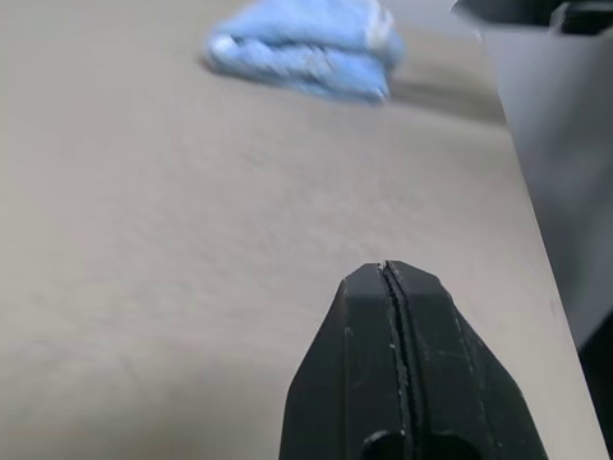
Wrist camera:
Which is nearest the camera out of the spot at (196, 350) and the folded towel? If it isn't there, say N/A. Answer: The nearer one is the spot at (196, 350).
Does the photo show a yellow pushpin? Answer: no
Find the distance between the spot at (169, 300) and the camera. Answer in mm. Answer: 200 millimetres, roughly.
